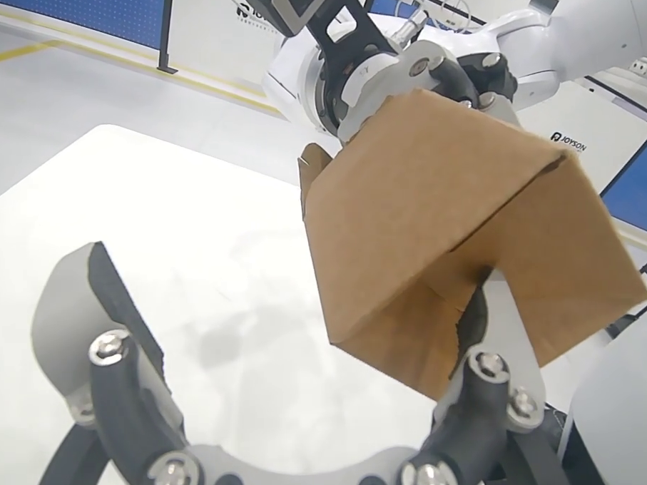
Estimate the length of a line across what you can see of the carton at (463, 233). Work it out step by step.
Real size ≈ 7.9 cm
Endpoints: (323, 312), (581, 167)
Size in the image = sqrt((581 - 323)^2 + (312 - 167)^2) = 296 px
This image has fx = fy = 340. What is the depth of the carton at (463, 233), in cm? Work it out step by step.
Distance = focal length * real size / size in the image = 340 * 7.9 / 296 = 9.1 cm
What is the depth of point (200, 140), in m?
2.074
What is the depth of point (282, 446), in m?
0.302
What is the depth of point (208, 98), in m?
2.672
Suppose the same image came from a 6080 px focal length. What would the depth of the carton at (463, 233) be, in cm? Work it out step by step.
Distance = focal length * real size / size in the image = 6080 * 7.9 / 296 = 162.3 cm
